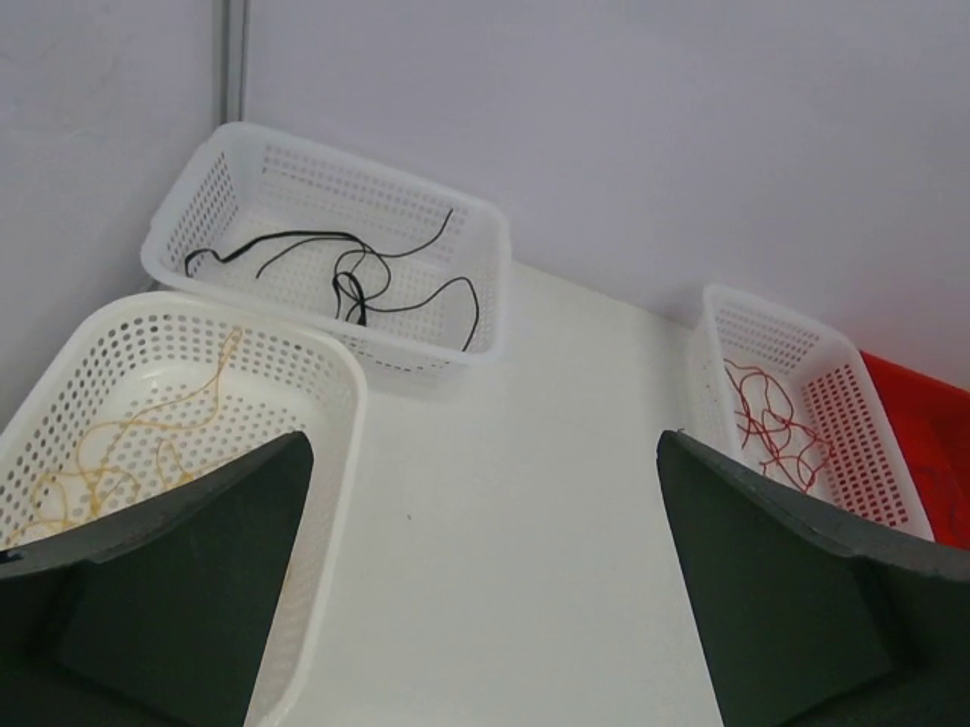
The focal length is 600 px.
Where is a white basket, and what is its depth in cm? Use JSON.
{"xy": [258, 180], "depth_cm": 72.9}
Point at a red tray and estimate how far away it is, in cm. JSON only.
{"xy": [928, 409], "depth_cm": 98.1}
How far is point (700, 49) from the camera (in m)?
0.621
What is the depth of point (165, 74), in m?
0.576
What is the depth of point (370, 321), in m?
0.700
